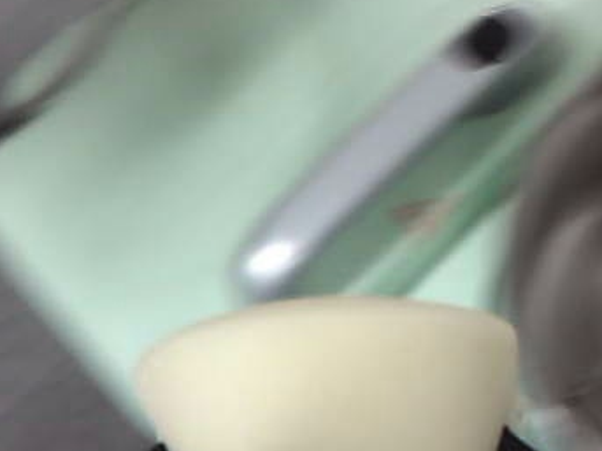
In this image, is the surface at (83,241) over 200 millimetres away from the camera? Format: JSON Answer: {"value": true}
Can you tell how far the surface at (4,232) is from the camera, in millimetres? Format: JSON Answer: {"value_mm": 318}
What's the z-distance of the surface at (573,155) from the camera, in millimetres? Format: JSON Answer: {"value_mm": 248}
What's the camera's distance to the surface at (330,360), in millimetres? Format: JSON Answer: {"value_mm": 99}
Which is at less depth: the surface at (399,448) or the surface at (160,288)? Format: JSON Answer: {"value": "surface at (399,448)"}
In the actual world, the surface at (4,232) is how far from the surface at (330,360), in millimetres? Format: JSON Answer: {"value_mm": 250}
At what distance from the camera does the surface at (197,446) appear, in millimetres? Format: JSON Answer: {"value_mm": 102}
